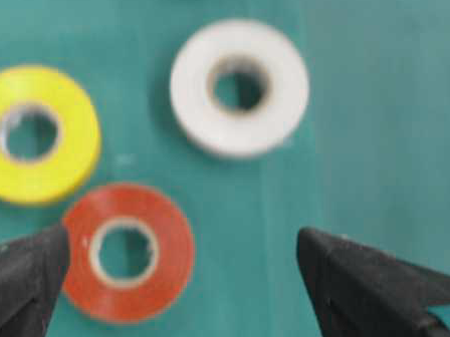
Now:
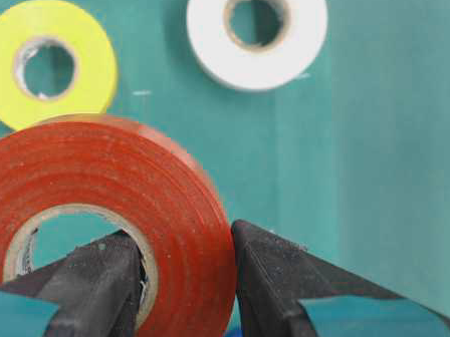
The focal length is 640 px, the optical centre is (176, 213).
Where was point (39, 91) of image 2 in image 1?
[21, 156]
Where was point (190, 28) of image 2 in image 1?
[174, 98]
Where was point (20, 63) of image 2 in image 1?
[3, 128]
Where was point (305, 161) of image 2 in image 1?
[292, 227]
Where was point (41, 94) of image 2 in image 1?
[23, 159]
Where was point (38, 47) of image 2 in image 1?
[22, 113]
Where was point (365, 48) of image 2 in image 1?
[346, 116]
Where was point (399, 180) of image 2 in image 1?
[388, 246]
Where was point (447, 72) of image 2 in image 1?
[429, 139]
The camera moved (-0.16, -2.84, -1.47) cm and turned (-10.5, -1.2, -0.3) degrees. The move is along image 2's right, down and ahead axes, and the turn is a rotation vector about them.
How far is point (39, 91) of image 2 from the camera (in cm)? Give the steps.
In image 1: (21, 156)
Lens distortion: small
With the camera's turn undone = (21, 156) rotated by (10.5, 1.2, 0.3) degrees = (31, 34)
Parallax in y = 34 − 91 = -57 px
Pixels from centre = 34 − 213 = -179 px
Depth = (focal length × move down − pixels from centre × move ahead) / parallax = (640 × (-2.84) − (-179) × (-1.47)) / (-57) = (-1817.6 − 263.13) / (-57) = -2080.73 / (-57) = 36.5 cm
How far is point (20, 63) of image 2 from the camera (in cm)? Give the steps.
In image 1: (3, 128)
Lens distortion: small
With the camera's turn undone = (3, 128) rotated by (10.5, 1.2, 0.3) degrees = (11, 4)
Parallax in y = 4 − 63 = -59 px
Pixels from centre = 4 − 213 = -209 px
Depth = (focal length × move down − pixels from centre × move ahead) / parallax = (640 × (-2.84) − (-209) × (-1.47)) / (-59) = (-1817.6 − 307.23) / (-59) = -2124.83 / (-59) = 36.0 cm
